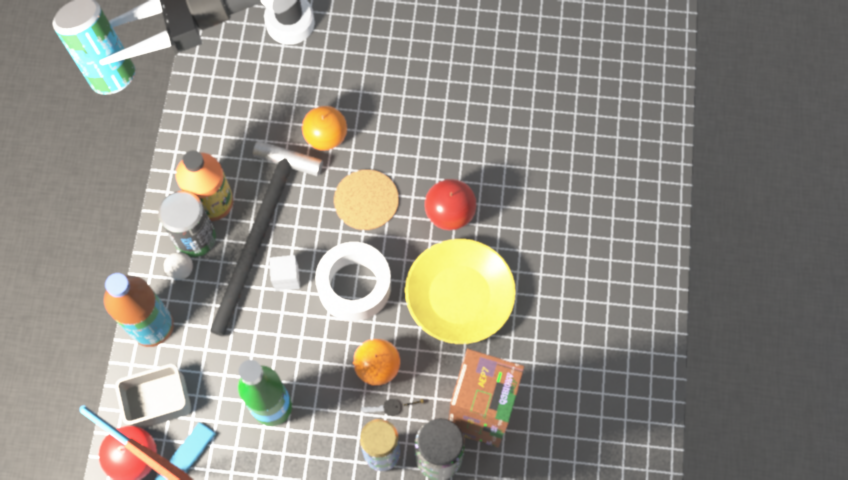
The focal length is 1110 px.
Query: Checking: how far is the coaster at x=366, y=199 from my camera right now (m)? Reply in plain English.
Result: Looks like 1.78 meters.
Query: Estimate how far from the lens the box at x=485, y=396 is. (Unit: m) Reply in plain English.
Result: About 1.47 meters from the camera.
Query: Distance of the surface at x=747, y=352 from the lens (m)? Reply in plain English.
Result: That's 2.47 meters.
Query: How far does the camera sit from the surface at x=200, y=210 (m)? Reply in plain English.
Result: 1.65 meters, roughly.
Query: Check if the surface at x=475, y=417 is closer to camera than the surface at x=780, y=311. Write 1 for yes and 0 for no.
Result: 1
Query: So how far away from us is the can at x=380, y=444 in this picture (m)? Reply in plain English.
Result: I'd estimate 1.51 meters.
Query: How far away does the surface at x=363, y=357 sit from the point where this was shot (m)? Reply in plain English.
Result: Approximately 1.63 meters.
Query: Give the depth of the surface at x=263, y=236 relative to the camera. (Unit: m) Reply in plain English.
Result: It's 1.74 meters away.
